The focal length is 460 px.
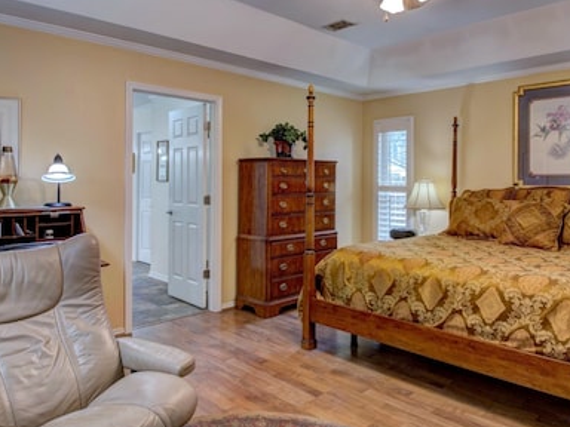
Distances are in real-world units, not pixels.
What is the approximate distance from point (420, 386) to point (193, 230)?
2.98 meters

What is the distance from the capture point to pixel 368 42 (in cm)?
498

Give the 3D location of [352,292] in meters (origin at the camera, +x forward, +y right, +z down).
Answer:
(3.41, 0.51, 0.59)

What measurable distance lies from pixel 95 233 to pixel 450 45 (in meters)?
3.82

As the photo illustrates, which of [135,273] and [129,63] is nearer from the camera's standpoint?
[129,63]

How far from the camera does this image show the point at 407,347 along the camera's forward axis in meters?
3.02

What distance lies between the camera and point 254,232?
15.8 ft

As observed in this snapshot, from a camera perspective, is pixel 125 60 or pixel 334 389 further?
pixel 125 60

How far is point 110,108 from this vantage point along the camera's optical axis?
4131mm

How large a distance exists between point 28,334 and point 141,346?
478 millimetres

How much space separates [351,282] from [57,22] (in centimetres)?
298

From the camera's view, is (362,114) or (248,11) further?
(362,114)

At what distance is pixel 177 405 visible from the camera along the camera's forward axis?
1943mm

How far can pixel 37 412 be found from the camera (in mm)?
2096

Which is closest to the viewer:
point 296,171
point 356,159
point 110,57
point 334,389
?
point 334,389

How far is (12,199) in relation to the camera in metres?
3.63

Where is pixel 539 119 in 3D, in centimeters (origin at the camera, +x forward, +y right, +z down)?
(434, 261, -96)

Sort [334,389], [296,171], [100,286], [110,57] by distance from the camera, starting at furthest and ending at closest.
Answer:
[296,171], [110,57], [334,389], [100,286]

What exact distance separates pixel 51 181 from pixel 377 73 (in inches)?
140

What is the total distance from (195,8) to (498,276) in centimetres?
318

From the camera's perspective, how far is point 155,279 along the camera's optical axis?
260 inches

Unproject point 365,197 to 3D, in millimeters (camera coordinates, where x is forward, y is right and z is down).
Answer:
(6217, 1129, -219)

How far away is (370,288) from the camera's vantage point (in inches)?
129
